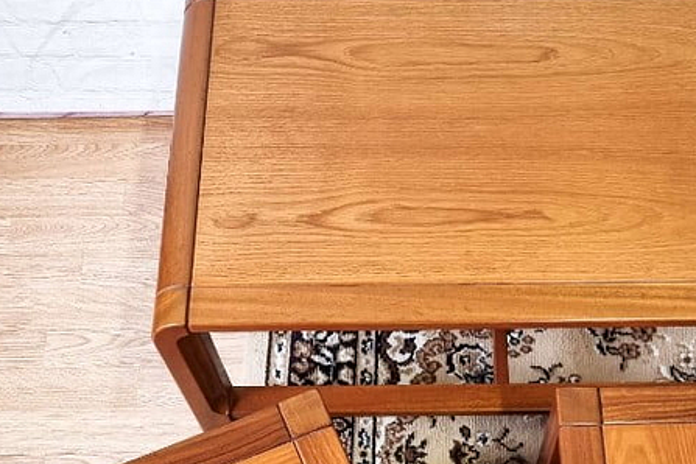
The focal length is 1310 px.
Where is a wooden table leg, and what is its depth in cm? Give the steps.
Location: (192, 362)
Endpoints: (159, 291), (223, 422)
Size in pixels = √((223 − 159)² + (422 − 291)²) = 146 px
Real size ≈ 18.2 cm
Depth = focal length × real size ÷ size in pixels = 1310 × 18.2 ÷ 146 = 163.3 cm
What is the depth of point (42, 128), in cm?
220.7
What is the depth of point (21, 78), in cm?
214.0
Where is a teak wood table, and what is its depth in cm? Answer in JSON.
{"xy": [503, 170], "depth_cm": 158.9}
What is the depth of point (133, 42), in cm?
205.2
